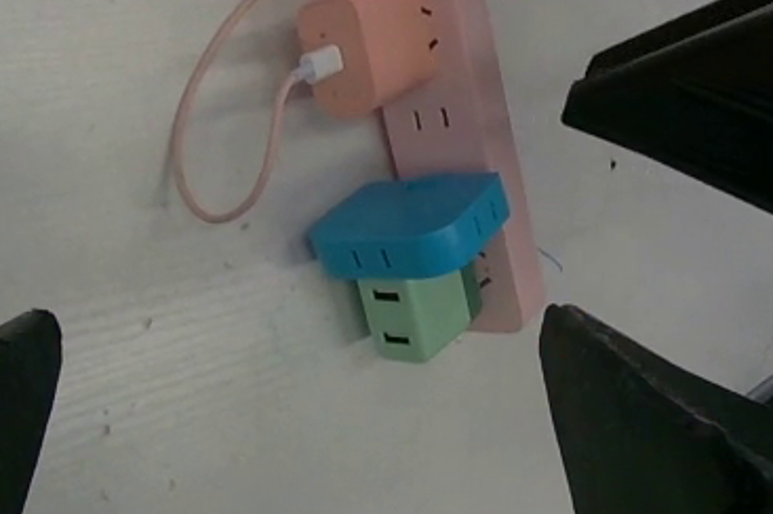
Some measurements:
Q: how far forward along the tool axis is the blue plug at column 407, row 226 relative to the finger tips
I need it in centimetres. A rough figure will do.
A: 10
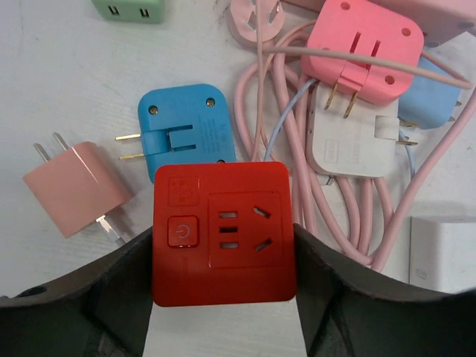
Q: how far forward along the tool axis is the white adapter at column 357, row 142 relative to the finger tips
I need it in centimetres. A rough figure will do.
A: 6
